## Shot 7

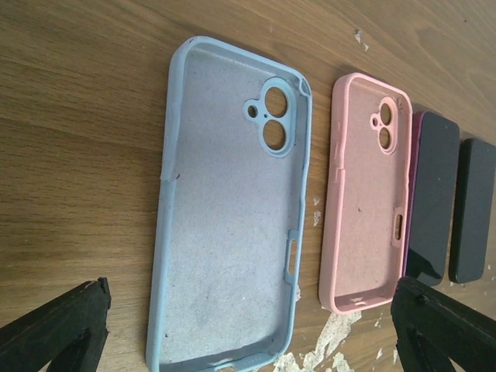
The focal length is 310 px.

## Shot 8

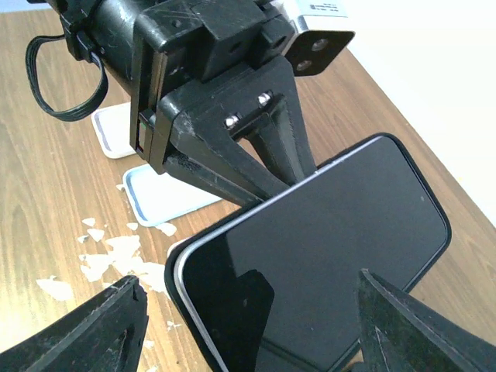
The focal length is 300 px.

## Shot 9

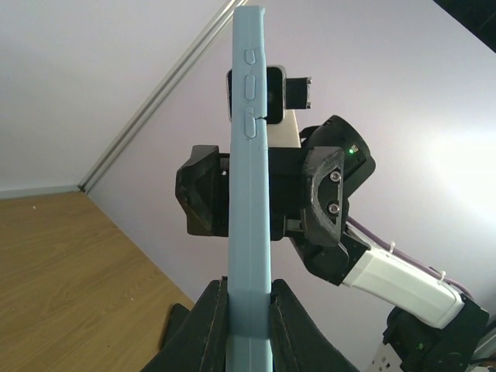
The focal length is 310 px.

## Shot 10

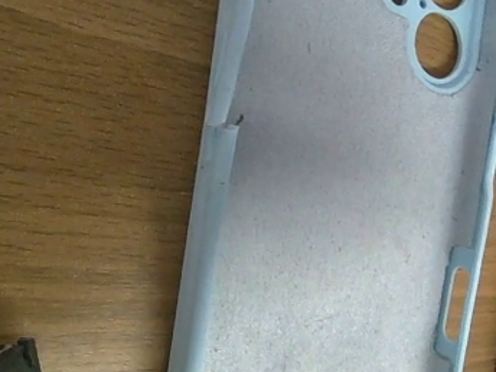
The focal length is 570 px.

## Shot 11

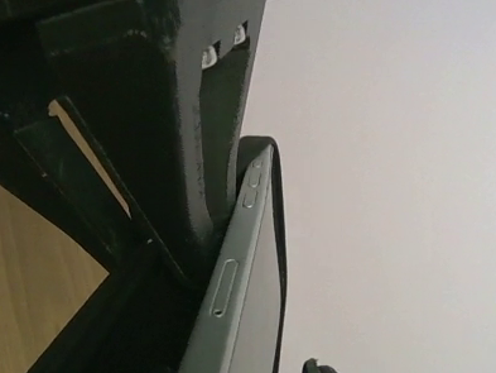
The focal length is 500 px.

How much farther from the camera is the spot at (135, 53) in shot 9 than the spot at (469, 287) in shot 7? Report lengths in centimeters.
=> 29.6 centimeters.
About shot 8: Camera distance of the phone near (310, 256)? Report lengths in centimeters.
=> 12.6 centimeters.
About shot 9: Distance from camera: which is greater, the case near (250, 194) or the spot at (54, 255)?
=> The spot at (54, 255).
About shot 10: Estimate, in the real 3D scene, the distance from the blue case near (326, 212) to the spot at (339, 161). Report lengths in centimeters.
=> 1.2 centimeters.
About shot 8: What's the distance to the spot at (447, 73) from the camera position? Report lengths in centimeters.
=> 45.6 centimeters.
